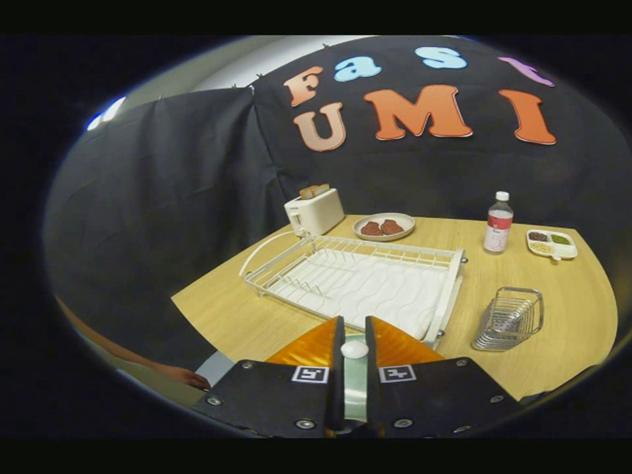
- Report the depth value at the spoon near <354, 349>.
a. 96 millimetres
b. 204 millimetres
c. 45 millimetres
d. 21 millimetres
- a
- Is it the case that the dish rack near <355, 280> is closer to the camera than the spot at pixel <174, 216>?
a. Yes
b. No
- a
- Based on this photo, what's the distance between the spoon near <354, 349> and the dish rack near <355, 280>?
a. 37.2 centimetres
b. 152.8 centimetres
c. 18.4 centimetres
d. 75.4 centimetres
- a
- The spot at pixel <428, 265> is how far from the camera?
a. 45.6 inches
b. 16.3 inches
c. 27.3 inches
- b
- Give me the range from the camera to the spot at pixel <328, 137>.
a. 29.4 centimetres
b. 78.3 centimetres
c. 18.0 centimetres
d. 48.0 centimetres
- b
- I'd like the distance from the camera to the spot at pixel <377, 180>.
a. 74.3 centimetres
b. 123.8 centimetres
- a
